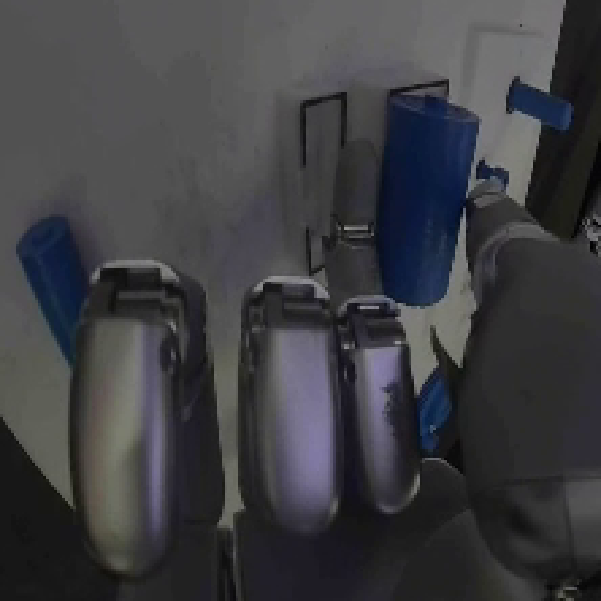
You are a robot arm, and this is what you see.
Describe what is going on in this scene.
A robotic hand with grey, metallic-looking fingers is reaching over a pale surface. A large blue piece is between its fingertips, and other blue pieces are nearby. Black outlines are marked on the surface, and the image is quite dark.
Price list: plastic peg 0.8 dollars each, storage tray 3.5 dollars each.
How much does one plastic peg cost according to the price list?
0.8 dollars
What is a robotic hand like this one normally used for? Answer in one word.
Grasping
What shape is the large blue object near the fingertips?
A cylinder
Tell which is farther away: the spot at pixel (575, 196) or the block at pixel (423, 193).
I'd go with the spot at pixel (575, 196).
